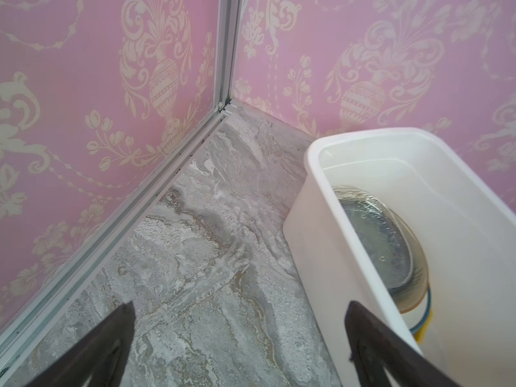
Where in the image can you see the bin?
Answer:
(311, 160)
